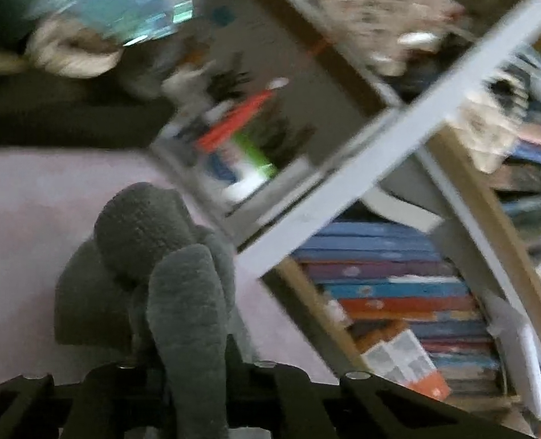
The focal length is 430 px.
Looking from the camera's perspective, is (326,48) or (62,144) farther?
(326,48)

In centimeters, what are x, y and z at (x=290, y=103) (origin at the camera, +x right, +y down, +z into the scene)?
(4.2, -22.1, 79.5)

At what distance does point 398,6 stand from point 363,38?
68 mm

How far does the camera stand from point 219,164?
23.29 inches

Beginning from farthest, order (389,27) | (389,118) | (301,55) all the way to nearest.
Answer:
(301,55) → (389,118) → (389,27)

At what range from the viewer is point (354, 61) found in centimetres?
57.1

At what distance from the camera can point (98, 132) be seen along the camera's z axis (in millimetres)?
389

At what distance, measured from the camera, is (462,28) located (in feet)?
1.91

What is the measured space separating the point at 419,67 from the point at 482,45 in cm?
10.2

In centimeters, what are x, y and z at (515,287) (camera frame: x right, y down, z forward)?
(42.6, 10.8, 64.0)

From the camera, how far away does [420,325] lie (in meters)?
0.63

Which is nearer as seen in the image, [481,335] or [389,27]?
[389,27]

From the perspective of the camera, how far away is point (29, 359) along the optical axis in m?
0.15

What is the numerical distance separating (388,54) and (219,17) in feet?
1.43

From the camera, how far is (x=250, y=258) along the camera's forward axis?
544 millimetres

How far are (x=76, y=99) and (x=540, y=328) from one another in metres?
0.77

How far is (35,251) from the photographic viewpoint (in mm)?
208

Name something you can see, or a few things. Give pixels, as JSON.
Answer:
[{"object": "grey garment", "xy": [183, 299]}]
